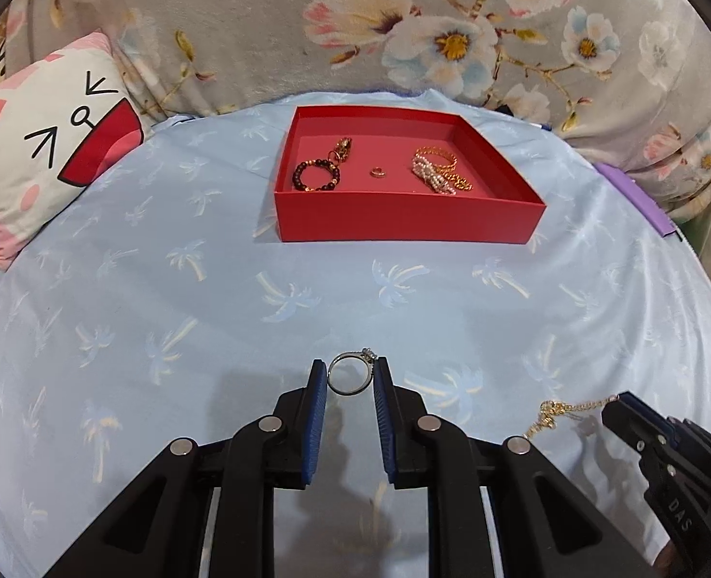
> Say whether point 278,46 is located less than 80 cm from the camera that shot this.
yep
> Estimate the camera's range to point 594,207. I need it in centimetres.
34.2
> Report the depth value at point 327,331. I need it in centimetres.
18.9
